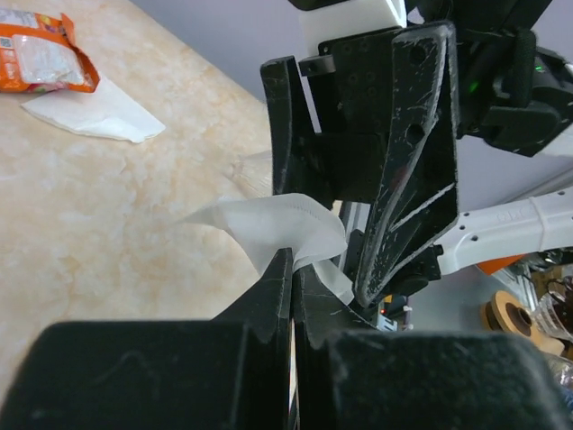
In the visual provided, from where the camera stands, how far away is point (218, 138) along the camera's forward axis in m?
0.542

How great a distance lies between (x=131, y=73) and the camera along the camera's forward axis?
1.665 ft

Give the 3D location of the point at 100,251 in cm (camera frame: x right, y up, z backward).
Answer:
(-19.2, -3.8, -36.3)

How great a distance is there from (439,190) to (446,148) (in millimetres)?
23

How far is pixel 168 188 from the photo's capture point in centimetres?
44.7

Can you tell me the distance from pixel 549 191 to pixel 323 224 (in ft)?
2.470

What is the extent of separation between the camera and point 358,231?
0.595 meters

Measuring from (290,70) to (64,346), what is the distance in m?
0.185

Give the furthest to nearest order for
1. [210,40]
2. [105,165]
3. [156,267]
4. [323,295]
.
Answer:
[210,40] > [105,165] > [156,267] > [323,295]

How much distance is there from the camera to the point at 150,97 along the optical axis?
0.506 metres

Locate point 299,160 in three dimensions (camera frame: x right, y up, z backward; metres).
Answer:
(0.008, 0.032, -0.204)

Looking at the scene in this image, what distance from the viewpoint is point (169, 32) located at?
0.604m

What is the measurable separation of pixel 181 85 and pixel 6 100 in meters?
0.234

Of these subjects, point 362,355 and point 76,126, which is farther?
point 76,126

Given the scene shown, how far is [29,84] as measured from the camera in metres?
0.386

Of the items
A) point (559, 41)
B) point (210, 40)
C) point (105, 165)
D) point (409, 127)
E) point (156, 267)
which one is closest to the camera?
point (409, 127)

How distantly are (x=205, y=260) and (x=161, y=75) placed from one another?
1.007 feet

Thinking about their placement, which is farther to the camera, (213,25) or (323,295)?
(213,25)

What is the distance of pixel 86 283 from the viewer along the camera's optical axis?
0.341 m

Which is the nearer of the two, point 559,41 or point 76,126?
point 76,126

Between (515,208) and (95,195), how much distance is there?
481mm

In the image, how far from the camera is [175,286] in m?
0.389

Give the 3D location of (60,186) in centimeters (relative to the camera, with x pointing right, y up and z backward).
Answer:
(-24.0, 3.1, -37.3)
